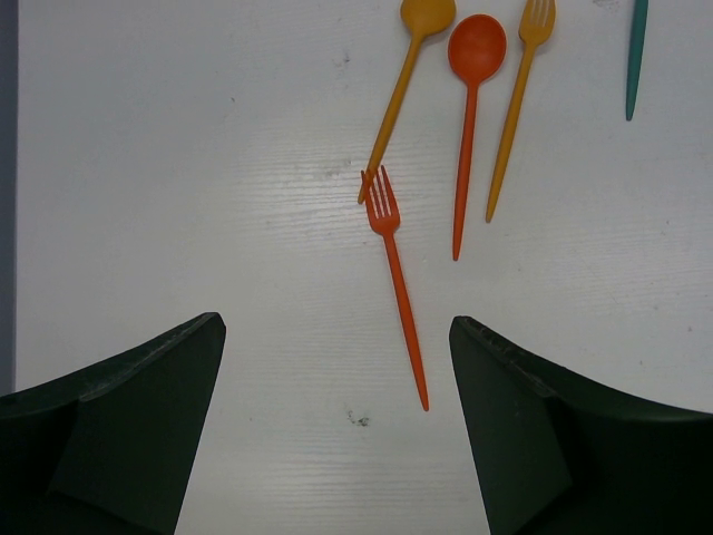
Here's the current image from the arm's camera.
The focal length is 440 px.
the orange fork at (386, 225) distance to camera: 0.317 m.
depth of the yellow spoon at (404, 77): 0.323 m.
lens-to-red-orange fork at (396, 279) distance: 0.313 m.
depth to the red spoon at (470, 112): 0.315 m.
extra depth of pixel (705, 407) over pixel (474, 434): 0.161 m.
